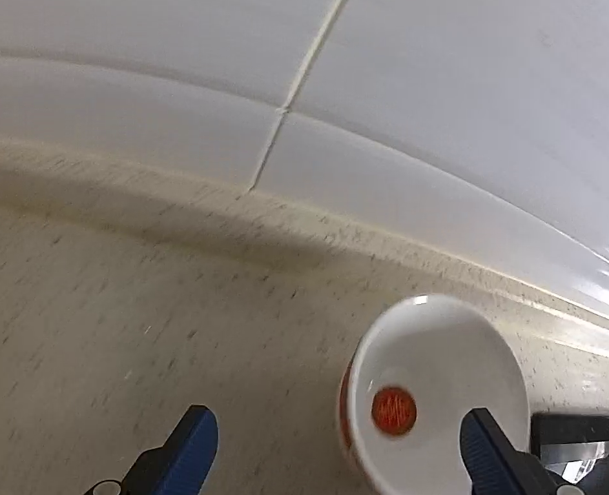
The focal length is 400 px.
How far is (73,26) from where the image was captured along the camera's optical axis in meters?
0.119

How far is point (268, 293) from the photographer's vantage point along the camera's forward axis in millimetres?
216

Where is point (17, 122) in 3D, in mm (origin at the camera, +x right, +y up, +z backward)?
(-144, 67, -155)

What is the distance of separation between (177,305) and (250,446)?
0.260 ft

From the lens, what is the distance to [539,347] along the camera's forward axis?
0.270m

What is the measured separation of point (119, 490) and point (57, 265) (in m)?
0.152

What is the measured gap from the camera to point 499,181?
0.587ft

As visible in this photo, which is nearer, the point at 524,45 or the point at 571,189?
the point at 524,45

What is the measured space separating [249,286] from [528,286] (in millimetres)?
186

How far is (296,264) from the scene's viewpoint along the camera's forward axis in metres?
0.224

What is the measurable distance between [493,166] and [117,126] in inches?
6.85

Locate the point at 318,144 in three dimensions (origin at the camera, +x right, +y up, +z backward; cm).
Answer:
(0.5, 4.5, -17.2)

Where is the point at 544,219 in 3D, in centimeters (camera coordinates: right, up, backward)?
(13.4, 1.9, -19.7)

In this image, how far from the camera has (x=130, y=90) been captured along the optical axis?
0.486ft

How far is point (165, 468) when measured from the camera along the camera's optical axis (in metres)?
0.076

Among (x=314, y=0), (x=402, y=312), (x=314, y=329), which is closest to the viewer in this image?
(x=314, y=0)

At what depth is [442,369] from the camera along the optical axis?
191 millimetres

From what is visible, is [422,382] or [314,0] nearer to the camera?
[314,0]

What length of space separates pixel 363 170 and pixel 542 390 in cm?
22.0

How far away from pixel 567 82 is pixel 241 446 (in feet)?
0.710

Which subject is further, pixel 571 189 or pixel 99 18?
pixel 571 189

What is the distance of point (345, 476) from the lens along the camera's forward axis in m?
0.180

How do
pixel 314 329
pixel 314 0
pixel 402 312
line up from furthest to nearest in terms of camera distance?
pixel 314 329, pixel 402 312, pixel 314 0
